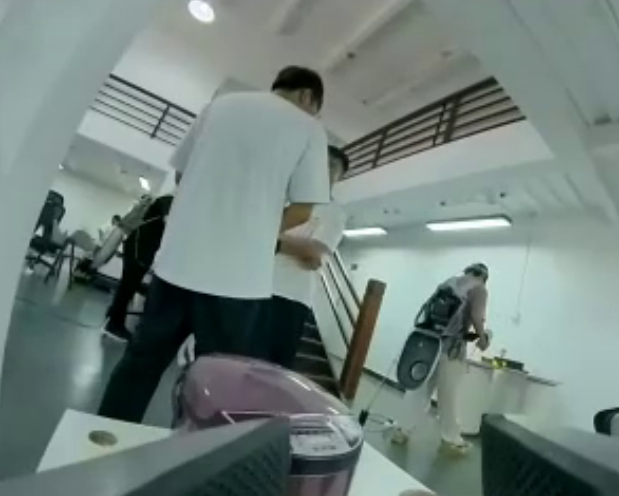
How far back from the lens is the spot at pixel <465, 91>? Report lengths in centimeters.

324.4

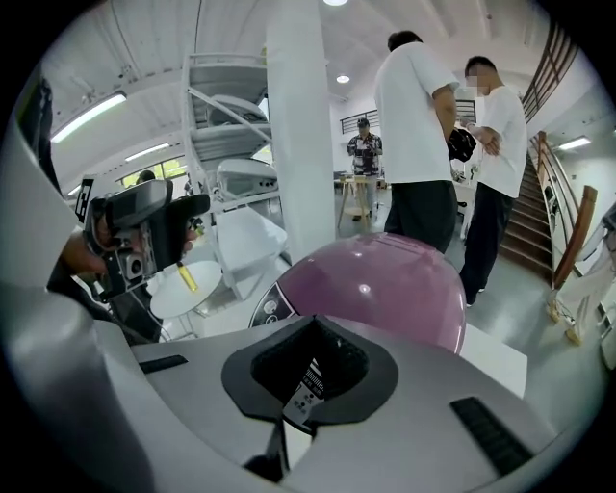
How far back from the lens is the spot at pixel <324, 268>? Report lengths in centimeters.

20.6

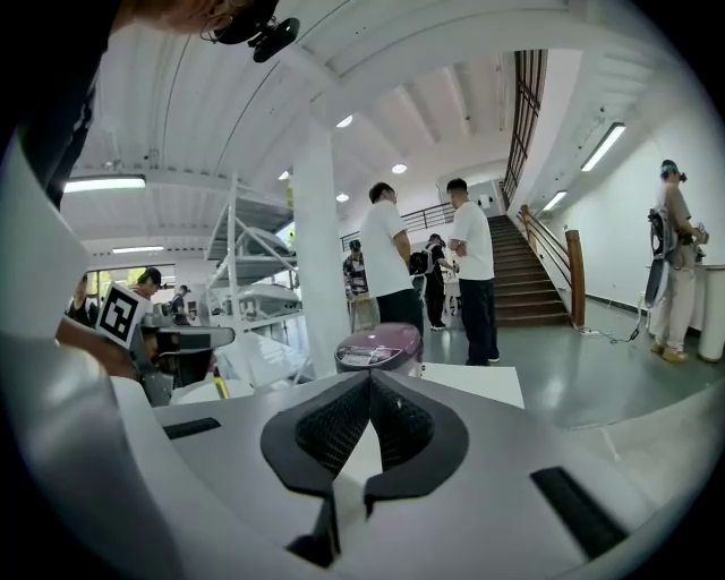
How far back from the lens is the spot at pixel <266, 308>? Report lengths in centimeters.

105.2

